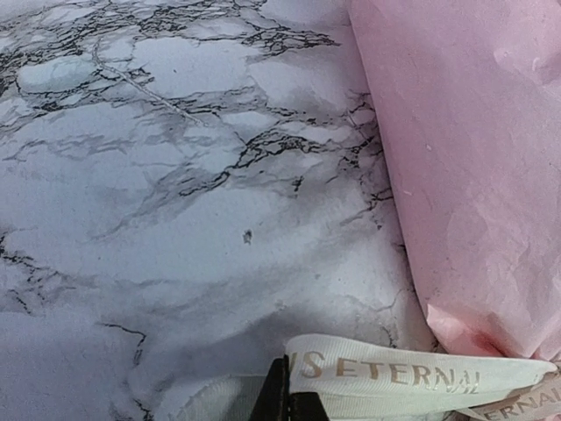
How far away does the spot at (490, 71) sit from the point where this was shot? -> Around 73 mm
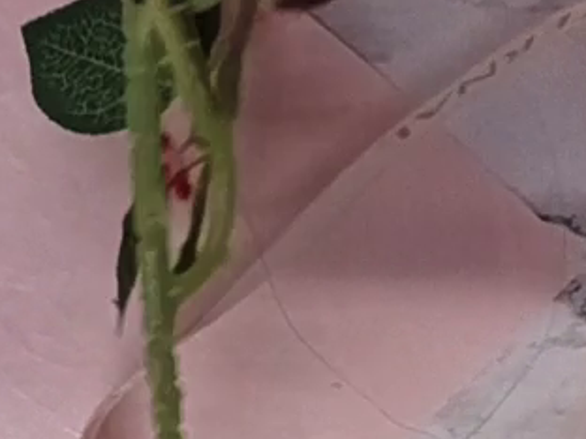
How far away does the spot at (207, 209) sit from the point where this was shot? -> Around 120 mm
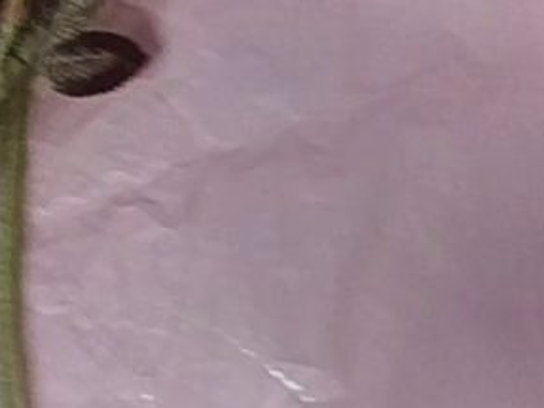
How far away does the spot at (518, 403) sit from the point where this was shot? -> Around 145 mm
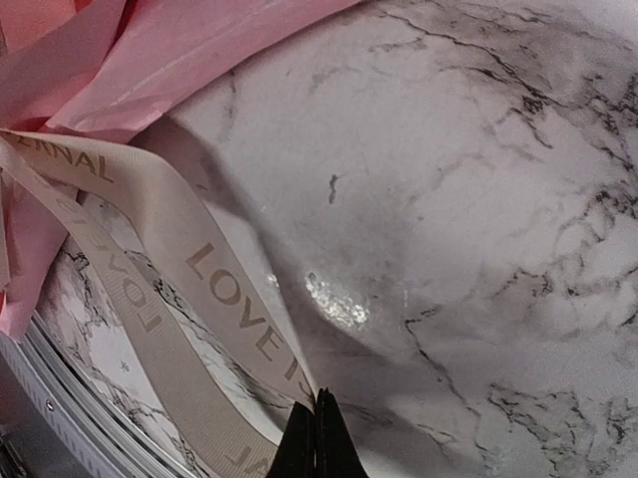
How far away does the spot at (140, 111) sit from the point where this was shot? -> Around 89 mm
